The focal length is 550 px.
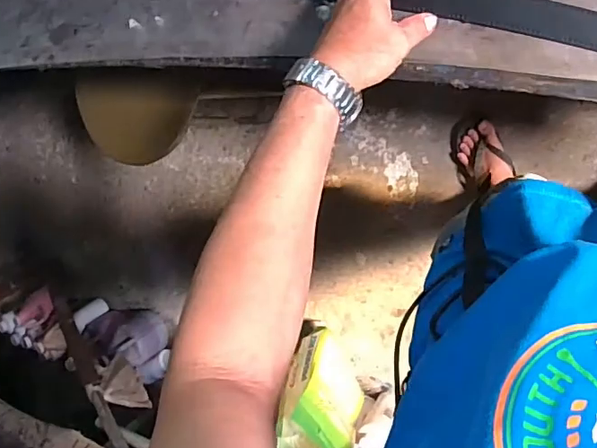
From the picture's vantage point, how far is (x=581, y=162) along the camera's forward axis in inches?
44.15

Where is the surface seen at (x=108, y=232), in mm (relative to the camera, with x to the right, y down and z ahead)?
(-694, 29, 1905)

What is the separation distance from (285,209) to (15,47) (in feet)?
2.123

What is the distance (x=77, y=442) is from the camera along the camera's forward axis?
1069 mm

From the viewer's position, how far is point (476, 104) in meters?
1.188

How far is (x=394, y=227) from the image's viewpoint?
143.4 centimetres

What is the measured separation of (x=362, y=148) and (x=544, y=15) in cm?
94.9

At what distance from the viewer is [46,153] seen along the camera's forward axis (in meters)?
1.933

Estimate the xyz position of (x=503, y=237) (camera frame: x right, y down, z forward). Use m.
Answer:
(0.189, 0.013, 0.488)

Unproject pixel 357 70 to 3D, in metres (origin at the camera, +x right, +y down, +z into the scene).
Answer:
(0.041, -0.115, 0.403)

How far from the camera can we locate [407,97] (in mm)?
1244

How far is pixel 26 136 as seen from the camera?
1957 millimetres

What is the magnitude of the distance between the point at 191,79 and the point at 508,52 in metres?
0.561

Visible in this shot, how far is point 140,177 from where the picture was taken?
1701mm

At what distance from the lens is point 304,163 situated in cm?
38.2
